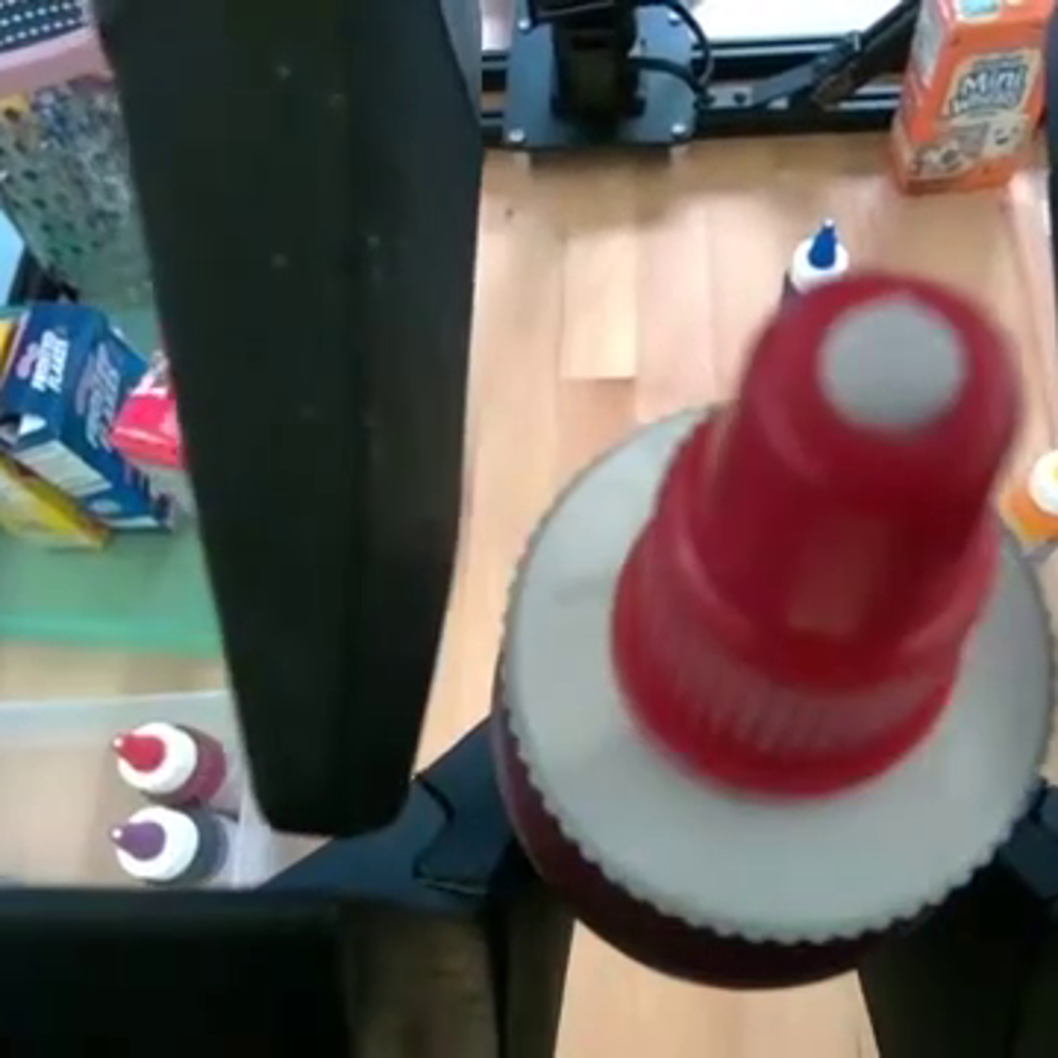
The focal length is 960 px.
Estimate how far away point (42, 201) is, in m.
0.515
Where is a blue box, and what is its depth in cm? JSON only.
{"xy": [74, 368], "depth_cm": 45.2}
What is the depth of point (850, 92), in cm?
62.1
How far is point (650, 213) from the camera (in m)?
0.624
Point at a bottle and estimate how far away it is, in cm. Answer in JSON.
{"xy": [177, 768], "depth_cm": 39.9}
